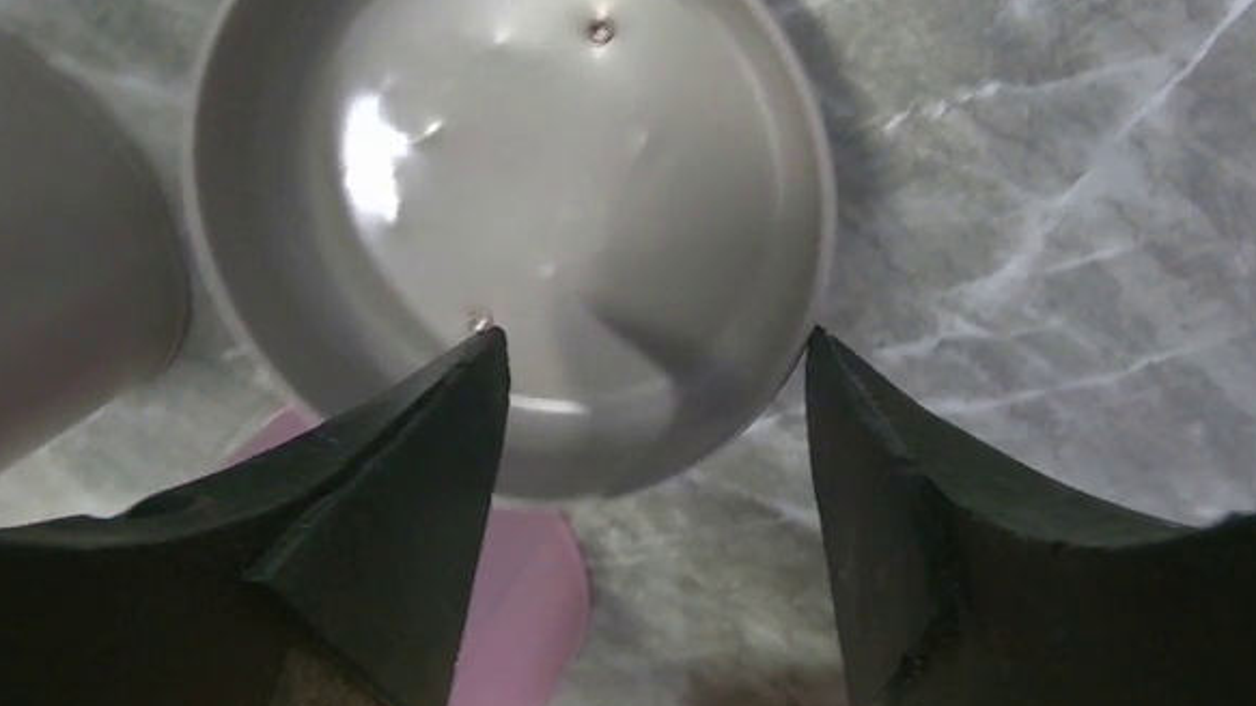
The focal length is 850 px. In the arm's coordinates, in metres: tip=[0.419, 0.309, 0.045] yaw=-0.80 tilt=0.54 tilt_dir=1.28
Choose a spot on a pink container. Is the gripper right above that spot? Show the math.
Pink container: pixel (528, 601)
Spot straight below the gripper: (678, 310)
Offset right in the picture ≈ -0.034 m
Offset up in the picture ≈ -0.075 m
Picture right, in the arm's axes = (cos(yaw), sin(yaw)) = (cos(-0.80), sin(-0.80)) = (0.697, -0.717)
Picture up, in the arm's axes = (-sin(yaw), cos(yaw)) = (0.717, 0.697)
Move = offset right × picture right + offset up × picture up = -0.034 × (0.697, -0.717) + (-0.075) × (0.717, 0.697) = (-0.077, -0.028) m
Goal = tip + move = (0.419, 0.309) + (-0.077, -0.028) = (0.342, 0.281) m
Distance to move = √((-0.077)² + (-0.028)²) = 0.082 m
Lined up (within 0.02 m)? 0.082 ≥ 0.02, so no
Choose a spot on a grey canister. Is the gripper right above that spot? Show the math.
Grey canister: pixel (85, 289)
Spot straight below the gripper: (678, 310)
Offset right in the picture ≈ -0.134 m
Offset up in the picture ≈ -0.006 m (as if seen from straight overhead; perspective puts the point's pixel above the landing spot)
Picture right, in the arm's axes = (cos(yaw), sin(yaw)) = (cos(-0.80), sin(-0.80)) = (0.697, -0.717)
Picture up, in the arm's axes = (-sin(yaw), cos(yaw)) = (0.717, 0.697)
Move = offset right × picture right + offset up × picture up = -0.134 × (0.697, -0.717) + (-0.006) × (0.717, 0.697) = (-0.098, 0.092) m
Goal = tip + move = (0.419, 0.309) + (-0.098, 0.092) = (0.321, 0.401) m
Distance to move = √((-0.098)² + 0.092²) = 0.134 m
Lined up (within 0.02 m)? 0.134 ≥ 0.02, so no
